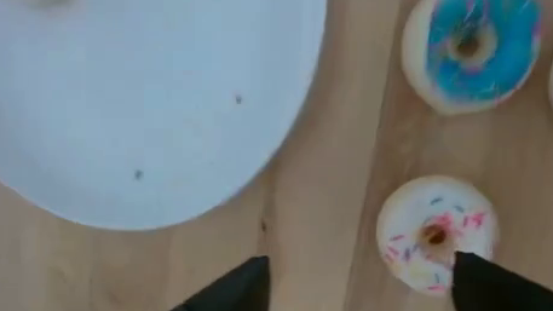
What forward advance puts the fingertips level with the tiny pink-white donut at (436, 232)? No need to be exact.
2 inches

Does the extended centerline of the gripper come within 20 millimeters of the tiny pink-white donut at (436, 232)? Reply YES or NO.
NO

